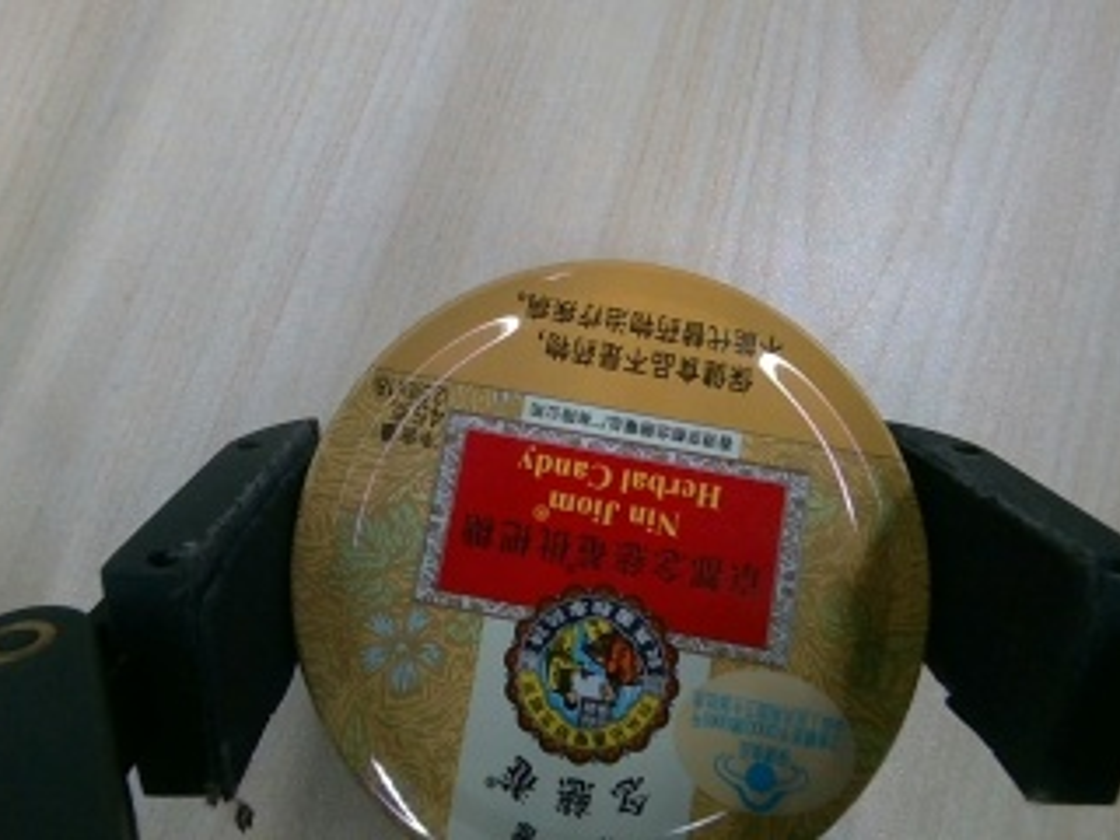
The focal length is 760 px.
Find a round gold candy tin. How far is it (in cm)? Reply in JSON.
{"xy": [607, 579], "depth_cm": 7.8}
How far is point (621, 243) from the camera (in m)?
0.118
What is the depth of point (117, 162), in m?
0.117
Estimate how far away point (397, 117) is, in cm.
11.9
